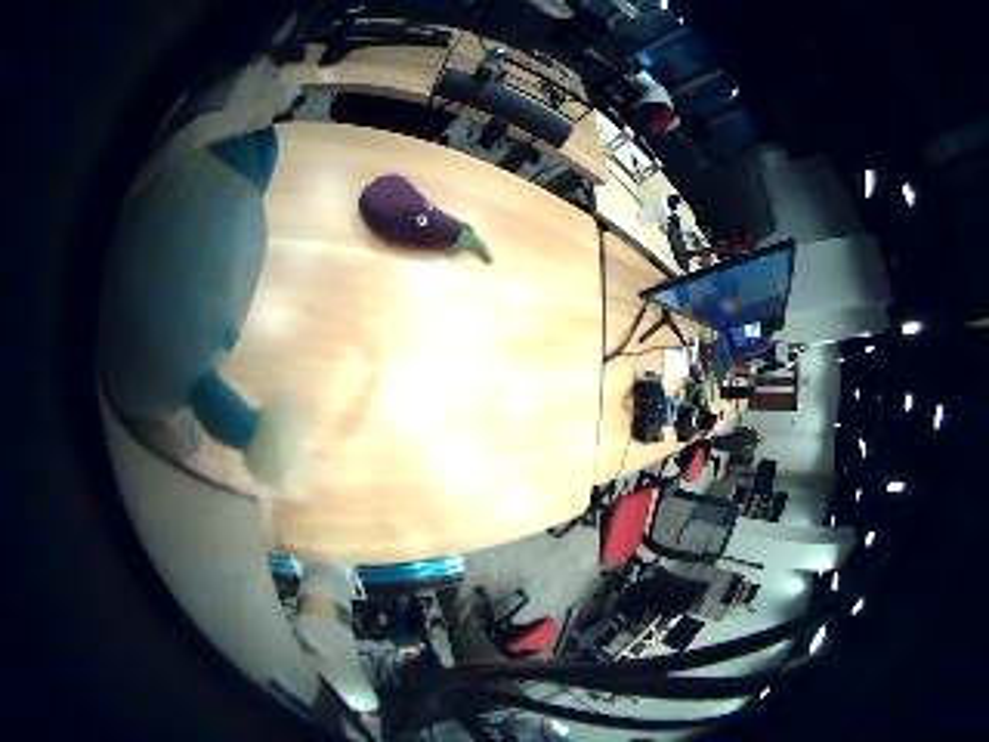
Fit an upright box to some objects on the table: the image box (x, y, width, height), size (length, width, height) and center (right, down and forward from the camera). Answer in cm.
1. purple eggplant: [359, 173, 132, 90]; [20.2, 7.7, 6.8]; [-10.5, -19.6, 28.6] cm

